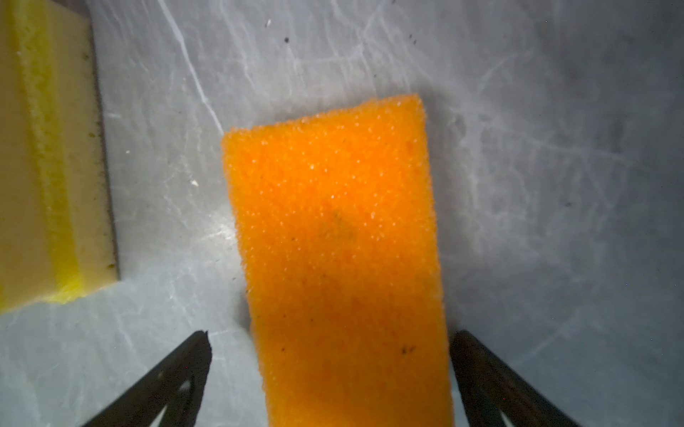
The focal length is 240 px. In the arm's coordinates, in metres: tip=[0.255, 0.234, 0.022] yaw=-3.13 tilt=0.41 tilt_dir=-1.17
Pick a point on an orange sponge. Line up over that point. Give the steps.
Orange sponge: pixel (328, 177)
Spot straight below the gripper: (336, 346)
Gap right in the image ≈ -0.001 m
Gap up in the image ≈ 0.062 m
Image right, in the arm's axes = (cos(yaw), sin(yaw)) = (cos(-3.13), sin(-3.13)) = (-1.000, -0.012)
Image up, in the arm's axes = (-sin(yaw), cos(yaw)) = (0.012, -1.000)
Move = gap right · image right + gap up · image up = -0.001 · (-1.000, -0.012) + 0.062 · (0.012, -1.000) = (0.002, -0.062) m
Goal = tip + move = (0.255, 0.234) + (0.002, -0.062) = (0.257, 0.172) m
Length of the move = √(0.002² + (-0.062)²) = 0.062 m
Lined up before the move (within 0.02 m)? 0.062 ≥ 0.02, so no
